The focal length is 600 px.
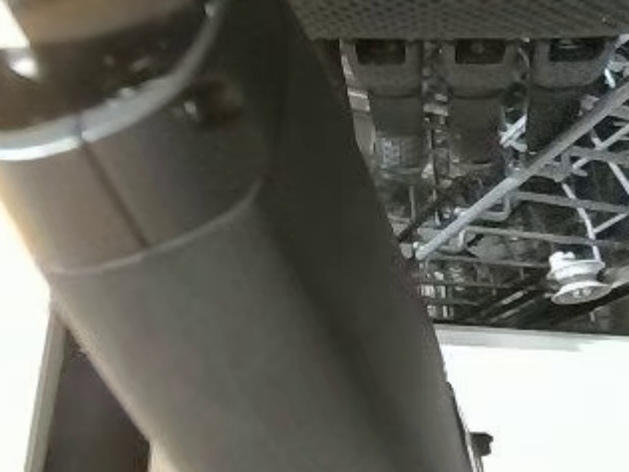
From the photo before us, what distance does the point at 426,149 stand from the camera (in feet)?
0.556

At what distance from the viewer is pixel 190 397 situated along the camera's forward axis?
61mm

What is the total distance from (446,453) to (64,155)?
5.4 cm

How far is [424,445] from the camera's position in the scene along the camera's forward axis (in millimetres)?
70

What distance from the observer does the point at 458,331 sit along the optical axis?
245 mm

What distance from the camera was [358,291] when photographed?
2.43 inches

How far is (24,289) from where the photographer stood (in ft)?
0.604

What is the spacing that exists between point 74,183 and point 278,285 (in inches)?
0.71

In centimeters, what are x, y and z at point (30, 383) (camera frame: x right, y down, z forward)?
(-7.3, 3.9, 17.2)

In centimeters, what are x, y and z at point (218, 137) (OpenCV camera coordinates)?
(-0.8, -0.8, 5.3)

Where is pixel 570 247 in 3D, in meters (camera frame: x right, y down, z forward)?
(0.145, 0.006, 0.329)

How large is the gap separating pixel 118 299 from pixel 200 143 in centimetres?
1.6

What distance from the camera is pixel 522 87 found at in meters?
0.136

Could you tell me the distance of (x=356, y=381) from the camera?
6.2 centimetres

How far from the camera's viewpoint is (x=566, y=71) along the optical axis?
0.120 m

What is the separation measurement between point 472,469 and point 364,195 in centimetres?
4.8
